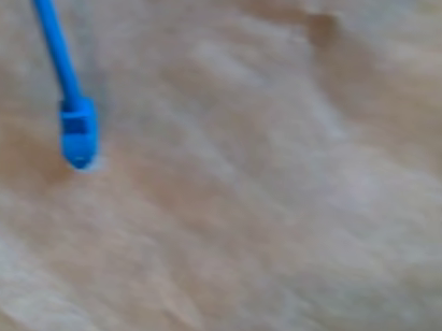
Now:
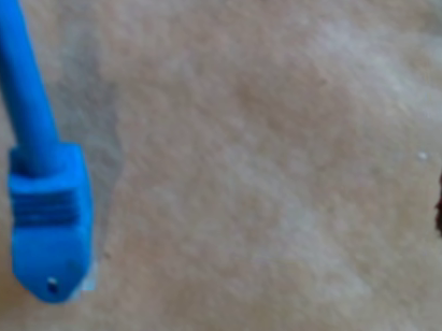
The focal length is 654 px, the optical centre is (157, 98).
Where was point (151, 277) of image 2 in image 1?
[127, 163]
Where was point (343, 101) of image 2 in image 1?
[214, 77]
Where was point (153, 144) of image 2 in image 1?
[125, 100]
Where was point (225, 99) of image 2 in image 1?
[158, 78]
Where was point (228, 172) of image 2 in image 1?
[161, 112]
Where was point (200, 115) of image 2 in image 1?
[147, 86]
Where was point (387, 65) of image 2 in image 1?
[233, 60]
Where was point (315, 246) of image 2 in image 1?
[205, 147]
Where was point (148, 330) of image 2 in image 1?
[127, 189]
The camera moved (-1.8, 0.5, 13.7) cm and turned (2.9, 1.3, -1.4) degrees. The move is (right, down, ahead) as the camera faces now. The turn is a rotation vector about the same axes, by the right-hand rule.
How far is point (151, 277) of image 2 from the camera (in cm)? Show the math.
Match in image 1: (127, 163)
Lens distortion: small
Corrected for the turn = (127, 163) rotated by (-2.9, -1.3, 1.4) degrees = (110, 196)
Parallax in y = 196 - 277 = -81 px
Pixels from centre = 196 - 98 = 98 px
Depth = (focal length * move down - pixels from centre * move ahead) / parallax = (654 * 0.5 - 98 * 13.7) / (-81) = (327 - 1342.6) / (-81) = -1015.6 / (-81) = 12.5 cm
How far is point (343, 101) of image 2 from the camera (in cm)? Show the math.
Match in image 1: (214, 77)
Lens distortion: small
Corrected for the turn = (214, 77) rotated by (-2.9, -1.3, 1.4) degrees = (199, 111)
Parallax in x = 199 - 343 = -144 px
Pixels from centre = 199 - 157 = 42 px
Depth = (focal length * move right - pixels from centre * move ahead) / parallax = (654 * (-1.8) - 42 * 13.7) / (-144) = (-1177.2 - 575.4) / (-144) = -1752.6 / (-144) = 12.2 cm
